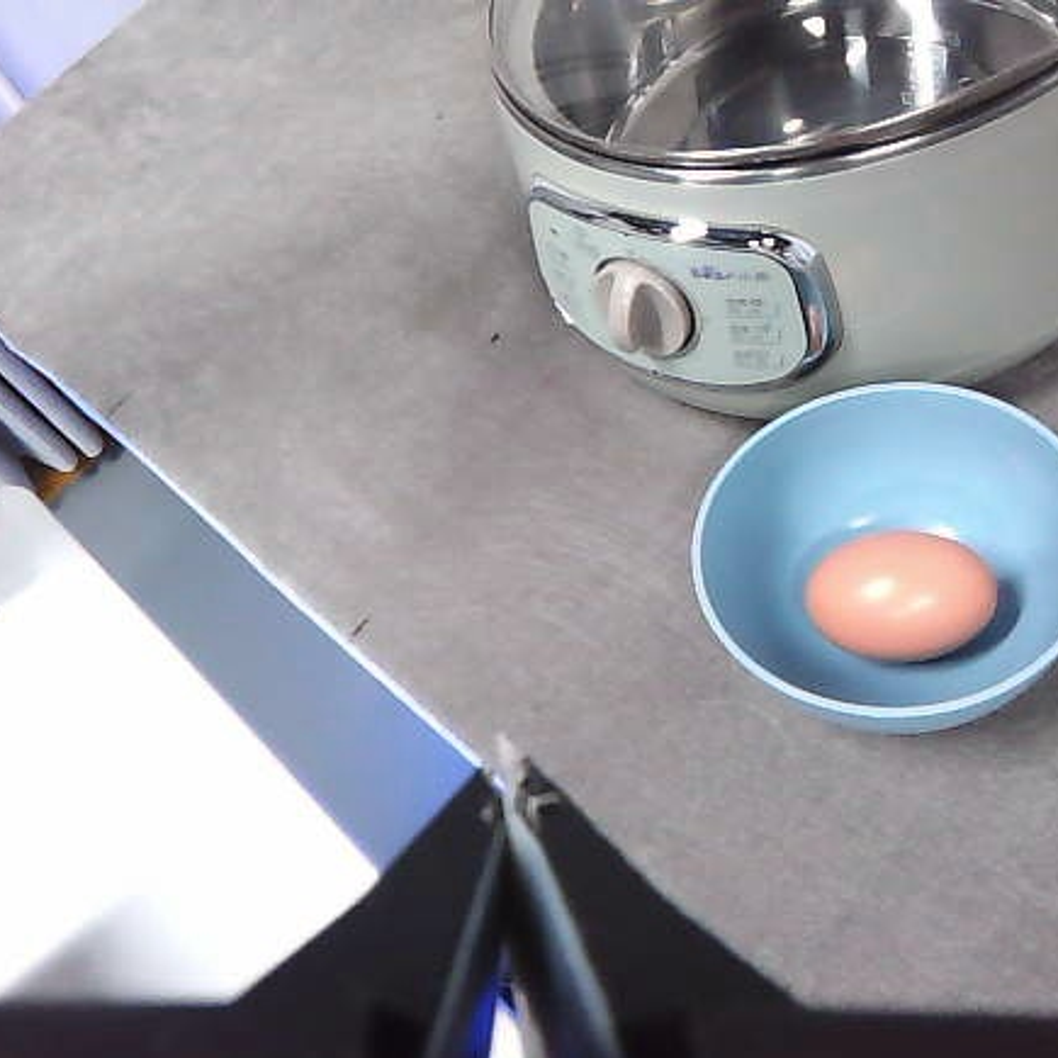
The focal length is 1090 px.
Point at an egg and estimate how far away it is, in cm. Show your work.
Location: (901, 594)
Opposite edges: (902, 531), (902, 660)
Apparent size = 660 - 531 = 129 px
Real size: about 4.2 cm
Depth = focal length * real size / apparent size = 1090 * 4.2 / 129 = 35.5 cm
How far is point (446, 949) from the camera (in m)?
0.086
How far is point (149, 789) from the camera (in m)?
0.454
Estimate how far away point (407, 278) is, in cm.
55.9
